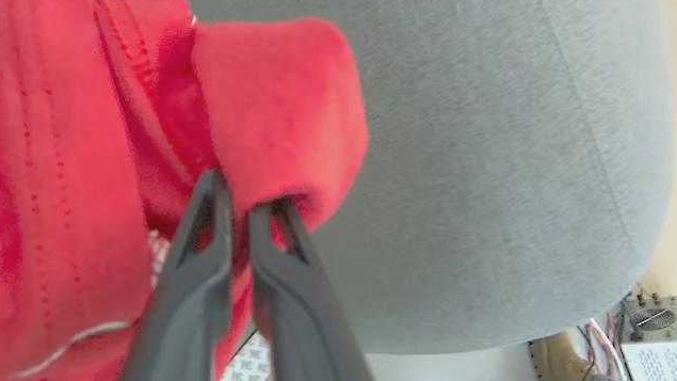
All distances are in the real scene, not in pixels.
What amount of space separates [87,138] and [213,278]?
1.58 inches

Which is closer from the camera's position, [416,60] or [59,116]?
[59,116]

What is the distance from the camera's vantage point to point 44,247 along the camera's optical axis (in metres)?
0.087

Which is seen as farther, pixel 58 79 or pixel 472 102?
pixel 472 102

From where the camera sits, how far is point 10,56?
0.090 meters

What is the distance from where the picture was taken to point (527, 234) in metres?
0.339

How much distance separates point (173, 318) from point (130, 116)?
0.164ft

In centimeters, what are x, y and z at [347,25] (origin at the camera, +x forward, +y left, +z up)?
(30.9, -0.5, 9.8)

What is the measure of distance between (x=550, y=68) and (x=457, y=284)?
0.468ft

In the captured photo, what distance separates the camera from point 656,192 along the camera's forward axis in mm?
364

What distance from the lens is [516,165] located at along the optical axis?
1.057ft

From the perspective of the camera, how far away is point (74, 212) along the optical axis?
89 millimetres

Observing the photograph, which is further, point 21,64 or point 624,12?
point 624,12

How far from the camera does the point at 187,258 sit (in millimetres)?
80

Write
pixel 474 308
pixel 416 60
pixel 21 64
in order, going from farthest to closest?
pixel 474 308, pixel 416 60, pixel 21 64

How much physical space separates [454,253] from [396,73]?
0.119m

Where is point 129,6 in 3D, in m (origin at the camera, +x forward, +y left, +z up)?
(0.103, 0.044, 0.040)

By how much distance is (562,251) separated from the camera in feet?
1.132

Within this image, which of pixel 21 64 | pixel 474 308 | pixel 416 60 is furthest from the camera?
pixel 474 308

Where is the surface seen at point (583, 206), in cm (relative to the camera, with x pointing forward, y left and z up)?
(33.6, -13.9, -0.8)

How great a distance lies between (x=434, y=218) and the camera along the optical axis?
342 millimetres
